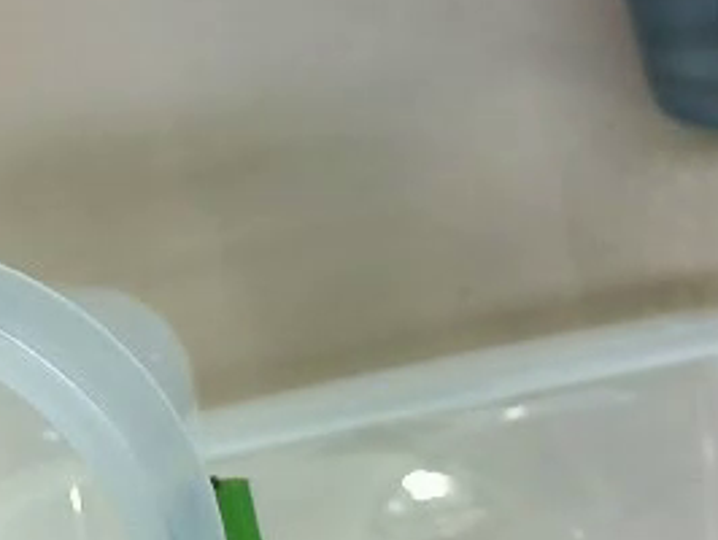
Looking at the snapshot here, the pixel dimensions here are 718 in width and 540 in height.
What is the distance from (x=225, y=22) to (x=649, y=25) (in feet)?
0.517

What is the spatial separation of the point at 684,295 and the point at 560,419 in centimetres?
7.1

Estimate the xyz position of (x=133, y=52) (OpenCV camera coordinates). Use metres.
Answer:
(-0.083, -0.082, 0.354)

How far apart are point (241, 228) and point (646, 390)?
175 millimetres

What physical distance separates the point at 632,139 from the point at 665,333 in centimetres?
7.8

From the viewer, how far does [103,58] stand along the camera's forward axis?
355 millimetres

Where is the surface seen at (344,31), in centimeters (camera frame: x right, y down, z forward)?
(-0.4, -8.8, 35.7)

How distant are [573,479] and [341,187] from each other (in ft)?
0.499

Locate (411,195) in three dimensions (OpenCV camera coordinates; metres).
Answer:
(0.020, -0.028, 0.369)

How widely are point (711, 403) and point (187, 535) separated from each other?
32.3cm

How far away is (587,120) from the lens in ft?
1.203

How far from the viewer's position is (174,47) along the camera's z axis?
355 millimetres

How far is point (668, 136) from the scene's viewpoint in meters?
0.369

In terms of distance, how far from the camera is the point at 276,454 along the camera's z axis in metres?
0.384

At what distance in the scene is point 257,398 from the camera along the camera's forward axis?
1.242 ft

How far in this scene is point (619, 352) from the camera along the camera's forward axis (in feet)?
1.257

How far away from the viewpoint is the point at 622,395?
38.7 cm

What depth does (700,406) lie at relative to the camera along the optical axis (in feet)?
1.277
